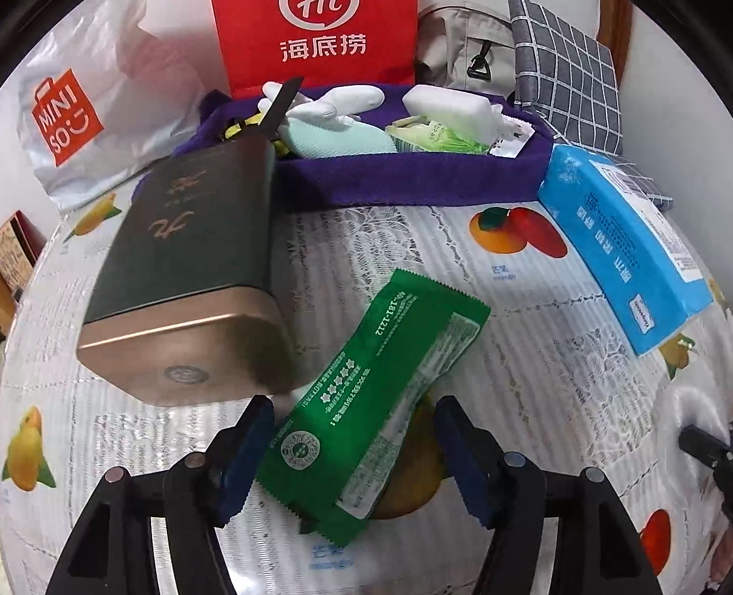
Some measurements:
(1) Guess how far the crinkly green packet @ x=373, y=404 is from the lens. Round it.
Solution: approx. 4in
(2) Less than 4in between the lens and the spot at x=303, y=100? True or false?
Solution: false
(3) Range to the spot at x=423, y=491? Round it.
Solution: approx. 4in
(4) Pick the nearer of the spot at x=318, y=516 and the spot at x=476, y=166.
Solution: the spot at x=318, y=516
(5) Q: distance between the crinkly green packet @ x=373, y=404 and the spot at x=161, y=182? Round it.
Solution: approx. 6in
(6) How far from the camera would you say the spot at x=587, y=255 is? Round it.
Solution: approx. 7in
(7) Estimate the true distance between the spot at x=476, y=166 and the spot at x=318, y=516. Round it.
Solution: approx. 9in
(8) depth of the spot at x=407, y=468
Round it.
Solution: approx. 4in
